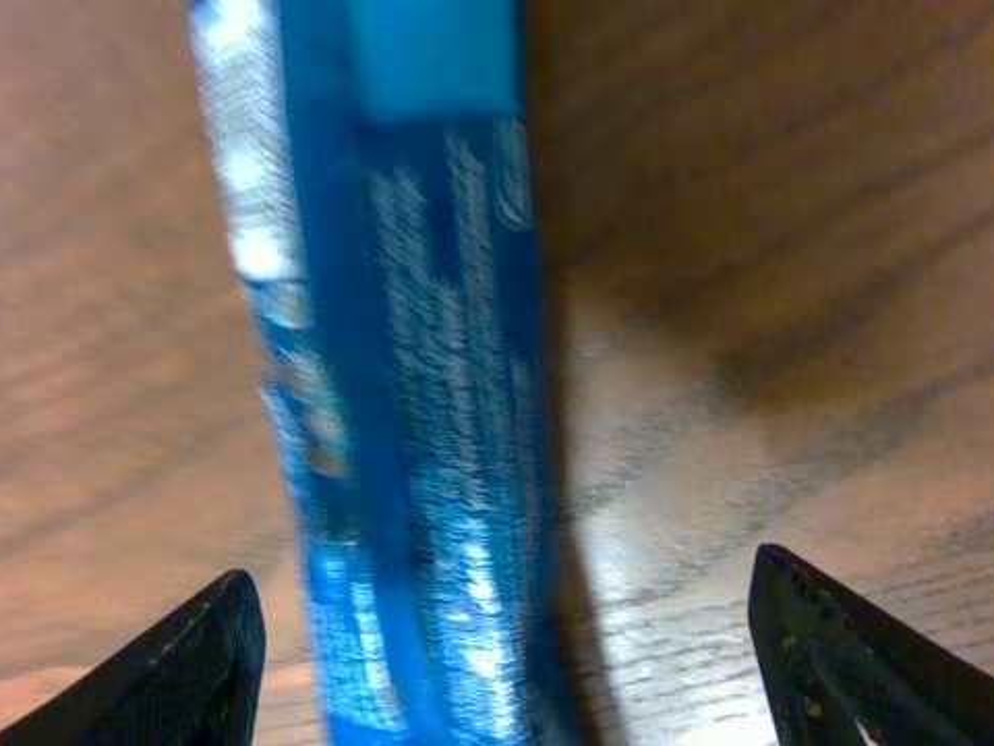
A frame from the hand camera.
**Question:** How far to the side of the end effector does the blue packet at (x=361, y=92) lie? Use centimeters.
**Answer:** Lining my fingers up with the blue packet at (x=361, y=92) takes a sideways move of 1.6 cm left.

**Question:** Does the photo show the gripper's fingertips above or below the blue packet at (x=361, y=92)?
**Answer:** The gripper's fingertips appear below the blue packet at (x=361, y=92) in the photo.

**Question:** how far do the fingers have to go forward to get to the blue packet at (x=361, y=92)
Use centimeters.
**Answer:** For the fingertips to be even with the blue packet at (x=361, y=92), the arm must advance 2.2 cm.

